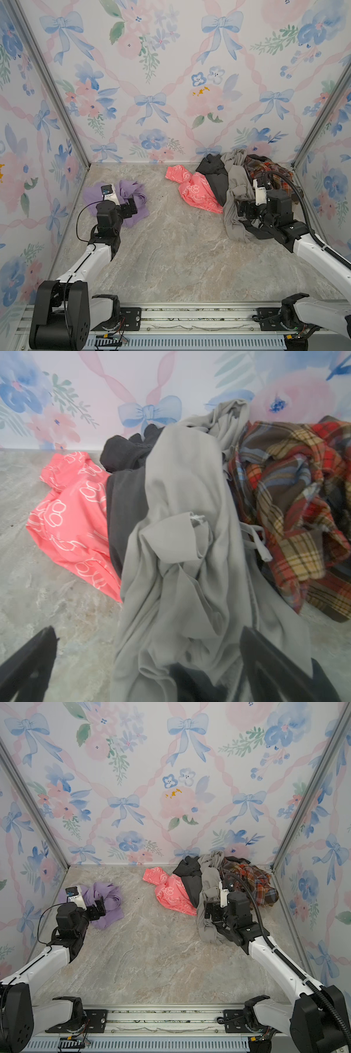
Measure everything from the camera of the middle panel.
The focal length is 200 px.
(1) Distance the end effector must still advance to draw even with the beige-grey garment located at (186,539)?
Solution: 3.3 inches from the fingertips.
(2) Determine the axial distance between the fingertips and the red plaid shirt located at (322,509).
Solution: Roughly 5.6 inches ahead of the tips.
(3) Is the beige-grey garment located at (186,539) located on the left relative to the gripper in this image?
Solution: no
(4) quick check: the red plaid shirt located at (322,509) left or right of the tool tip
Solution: For the red plaid shirt located at (322,509), it's right.
